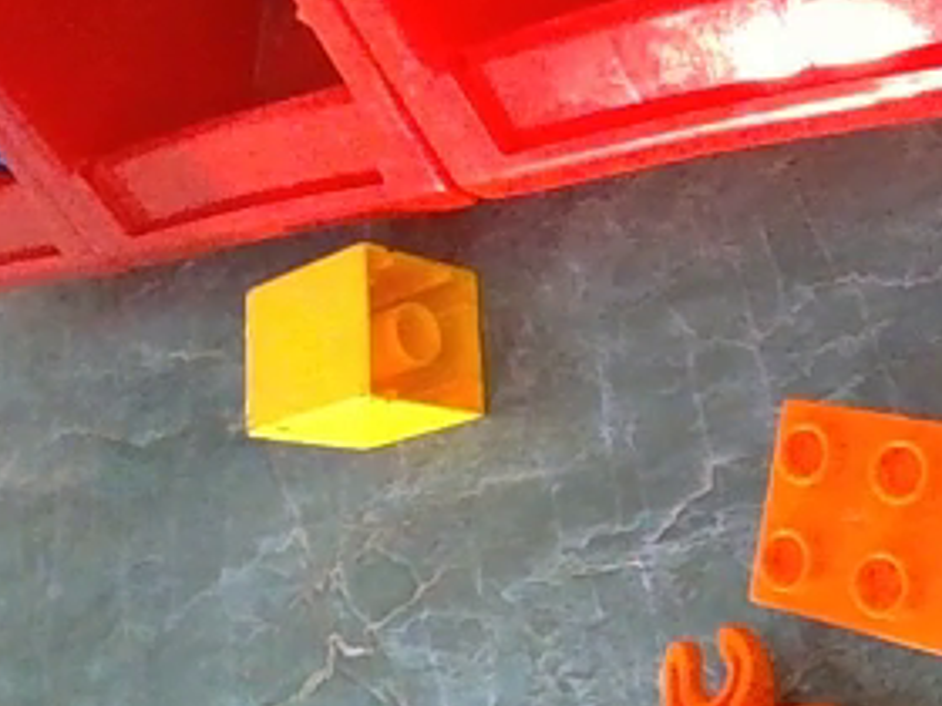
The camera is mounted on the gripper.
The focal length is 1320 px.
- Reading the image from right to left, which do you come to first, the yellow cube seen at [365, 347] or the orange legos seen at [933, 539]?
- The orange legos.
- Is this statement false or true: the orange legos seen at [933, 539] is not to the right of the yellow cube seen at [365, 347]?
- False.
